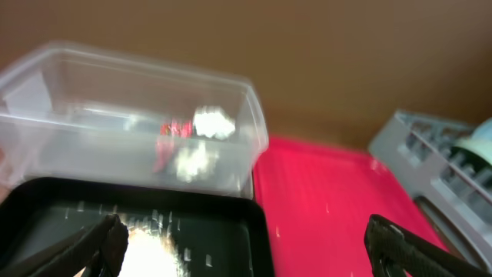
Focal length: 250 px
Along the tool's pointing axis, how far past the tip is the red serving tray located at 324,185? 28.7 centimeters
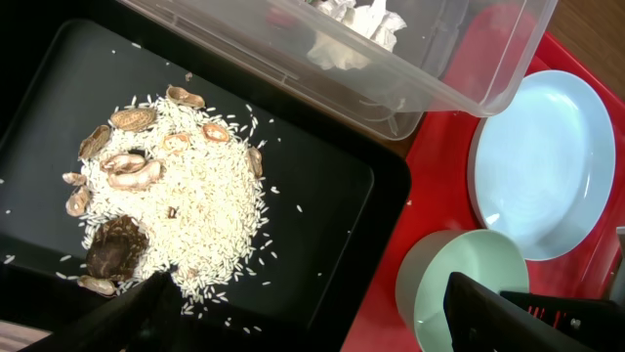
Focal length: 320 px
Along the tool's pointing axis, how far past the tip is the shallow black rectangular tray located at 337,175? 16.5 centimeters
